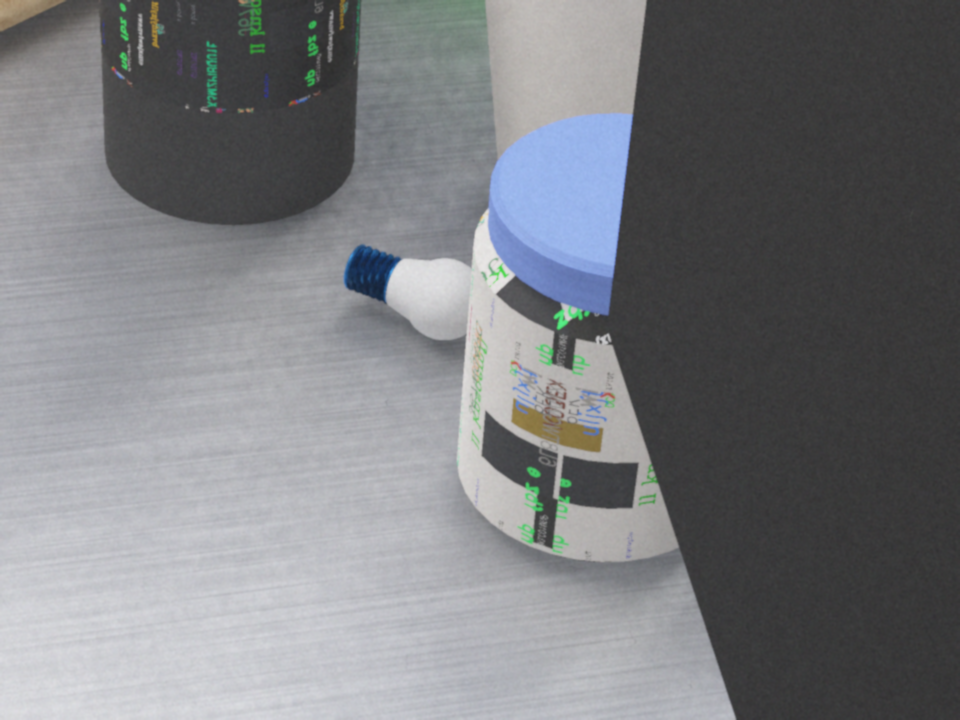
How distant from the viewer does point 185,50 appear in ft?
2.453

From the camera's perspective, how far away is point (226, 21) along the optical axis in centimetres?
74.0

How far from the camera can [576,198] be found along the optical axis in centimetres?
64.3

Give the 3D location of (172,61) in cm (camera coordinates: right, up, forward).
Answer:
(-8.6, 8.4, 75.2)

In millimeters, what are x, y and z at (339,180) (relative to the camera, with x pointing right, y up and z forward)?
(-42, 54, 801)

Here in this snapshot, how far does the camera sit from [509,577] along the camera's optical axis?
680mm

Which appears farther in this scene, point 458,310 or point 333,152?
point 333,152

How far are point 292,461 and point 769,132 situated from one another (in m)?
0.309

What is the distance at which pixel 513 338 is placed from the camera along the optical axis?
0.645m

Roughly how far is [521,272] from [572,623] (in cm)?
9.3

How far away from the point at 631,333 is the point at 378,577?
6.86 inches

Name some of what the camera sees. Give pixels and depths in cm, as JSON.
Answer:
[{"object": "bulb", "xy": [415, 289], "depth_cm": 73.9}]

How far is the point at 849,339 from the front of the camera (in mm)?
388

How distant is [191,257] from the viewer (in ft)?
2.535

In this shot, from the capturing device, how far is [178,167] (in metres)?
0.775

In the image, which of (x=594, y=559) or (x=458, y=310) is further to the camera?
(x=458, y=310)

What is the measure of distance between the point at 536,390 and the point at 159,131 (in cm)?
17.6
